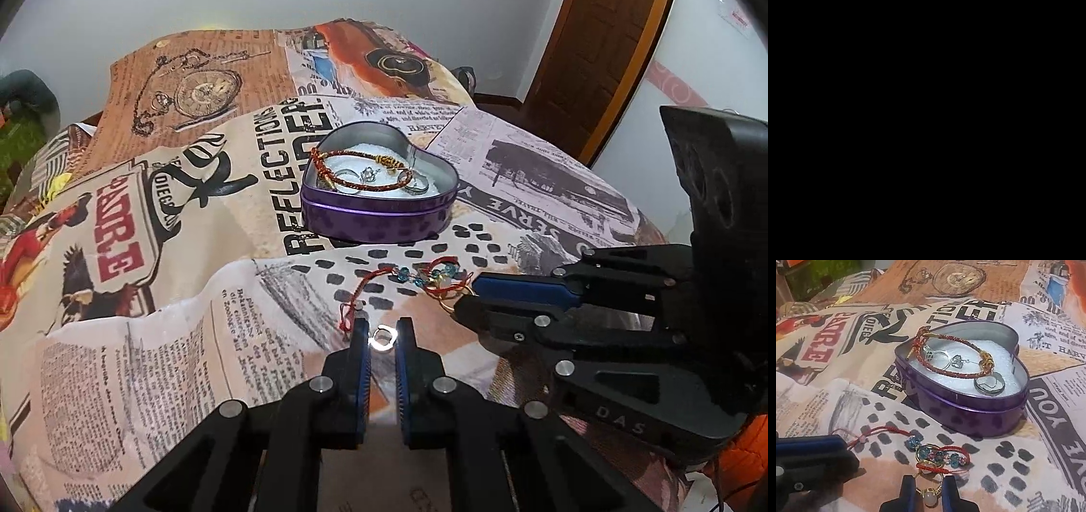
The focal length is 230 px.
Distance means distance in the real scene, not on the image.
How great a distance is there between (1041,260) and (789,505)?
84.8cm

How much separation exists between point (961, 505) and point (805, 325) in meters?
0.36

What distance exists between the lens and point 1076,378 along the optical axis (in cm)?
17.9

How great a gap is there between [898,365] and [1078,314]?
45.6 cm

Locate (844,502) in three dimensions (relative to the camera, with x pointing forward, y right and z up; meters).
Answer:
(0.106, -0.047, -0.061)

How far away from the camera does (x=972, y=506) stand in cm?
8.7

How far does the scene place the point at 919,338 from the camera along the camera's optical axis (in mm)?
178

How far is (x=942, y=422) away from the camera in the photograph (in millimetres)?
154

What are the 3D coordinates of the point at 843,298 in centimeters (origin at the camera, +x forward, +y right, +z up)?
(64.1, -26.3, 28.3)

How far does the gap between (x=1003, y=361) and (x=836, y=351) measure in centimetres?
20.4

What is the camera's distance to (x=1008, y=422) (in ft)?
0.46

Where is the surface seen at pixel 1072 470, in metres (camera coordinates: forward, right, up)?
(0.113, 0.088, -0.048)

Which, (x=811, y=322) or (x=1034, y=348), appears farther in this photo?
(x=811, y=322)

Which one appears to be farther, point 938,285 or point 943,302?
point 938,285

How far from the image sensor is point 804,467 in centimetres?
9.8

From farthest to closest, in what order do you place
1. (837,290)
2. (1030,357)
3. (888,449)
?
(837,290)
(1030,357)
(888,449)

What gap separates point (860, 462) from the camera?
0.13 meters

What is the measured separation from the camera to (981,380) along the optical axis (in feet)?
0.50

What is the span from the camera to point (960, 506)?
0.09 meters

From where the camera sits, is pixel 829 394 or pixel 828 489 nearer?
pixel 828 489

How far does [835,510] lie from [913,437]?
69 mm

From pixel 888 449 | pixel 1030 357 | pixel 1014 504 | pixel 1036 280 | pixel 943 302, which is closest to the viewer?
pixel 1014 504

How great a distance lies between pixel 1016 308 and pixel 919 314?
118 mm
